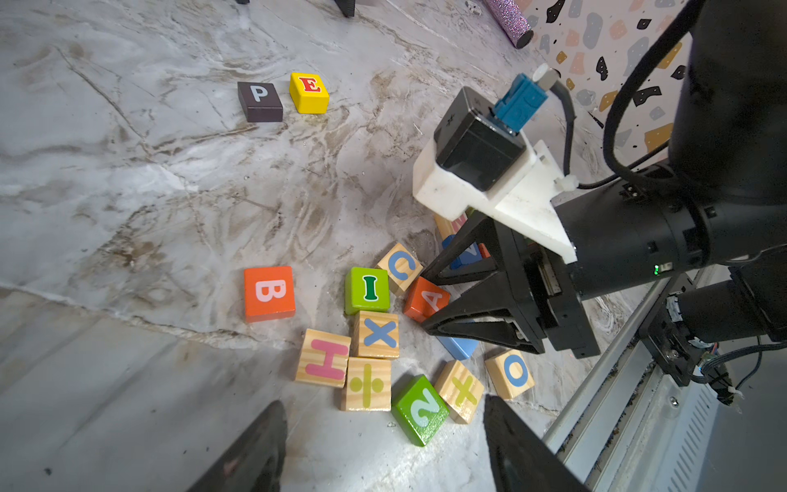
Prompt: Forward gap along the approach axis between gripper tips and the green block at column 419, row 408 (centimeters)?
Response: about 5.7 cm

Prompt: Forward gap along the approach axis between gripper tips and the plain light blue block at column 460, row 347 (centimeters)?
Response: about 9.9 cm

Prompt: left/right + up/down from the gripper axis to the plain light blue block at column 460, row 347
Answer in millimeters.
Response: right: 56 mm and down: 68 mm

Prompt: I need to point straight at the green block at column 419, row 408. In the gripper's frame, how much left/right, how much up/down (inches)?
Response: right: 0.8 in and down: 3.1 in

